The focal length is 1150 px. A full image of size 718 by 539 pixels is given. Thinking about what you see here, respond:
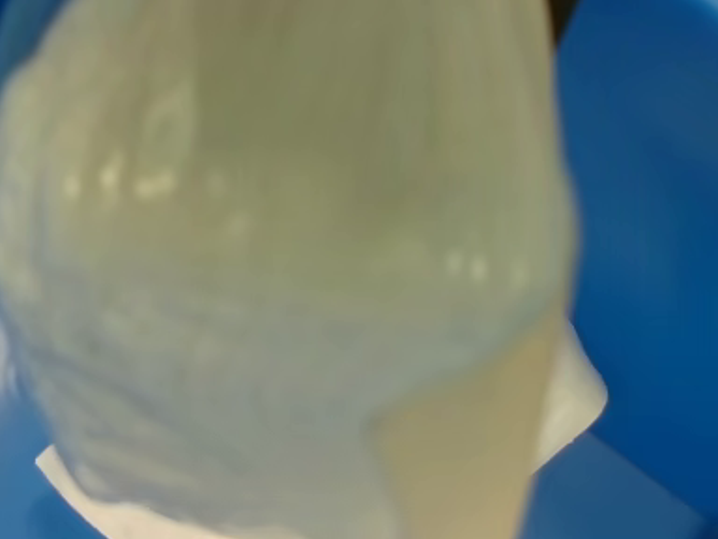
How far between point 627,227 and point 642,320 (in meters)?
0.025

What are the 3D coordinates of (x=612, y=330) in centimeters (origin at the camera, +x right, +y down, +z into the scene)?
(4.8, 1.2, 22.5)

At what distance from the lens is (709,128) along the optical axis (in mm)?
172

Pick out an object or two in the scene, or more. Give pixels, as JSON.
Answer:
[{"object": "small white crinkled soft packet", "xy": [281, 285]}]

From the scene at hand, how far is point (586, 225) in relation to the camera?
0.673ft

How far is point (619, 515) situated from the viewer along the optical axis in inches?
10.05

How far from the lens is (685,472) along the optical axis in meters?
0.250

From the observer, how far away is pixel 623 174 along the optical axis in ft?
0.623

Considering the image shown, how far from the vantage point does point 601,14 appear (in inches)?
6.59

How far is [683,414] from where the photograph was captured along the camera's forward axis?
0.765ft

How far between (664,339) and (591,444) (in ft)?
0.167

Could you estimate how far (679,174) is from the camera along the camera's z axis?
0.183m

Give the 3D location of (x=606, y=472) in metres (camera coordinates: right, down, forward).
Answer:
(0.054, 0.045, 0.259)
